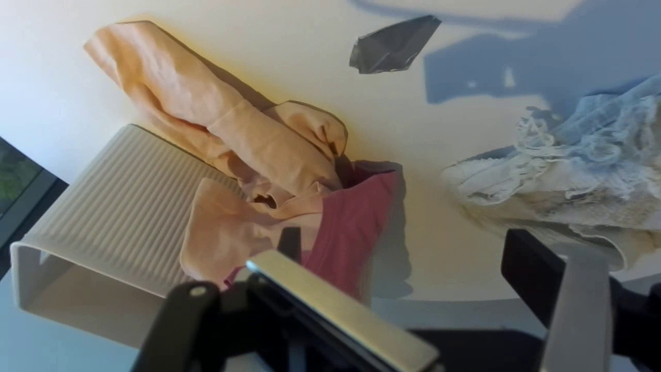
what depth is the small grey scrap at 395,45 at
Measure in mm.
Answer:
287 millimeters
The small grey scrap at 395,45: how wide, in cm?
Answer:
3.7 centimeters
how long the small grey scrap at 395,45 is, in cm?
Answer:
6.6 centimeters
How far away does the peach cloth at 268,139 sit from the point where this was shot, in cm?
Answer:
32.8 centimeters
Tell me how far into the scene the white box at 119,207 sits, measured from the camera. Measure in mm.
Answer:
366 millimeters
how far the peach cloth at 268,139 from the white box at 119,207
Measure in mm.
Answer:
167 millimeters
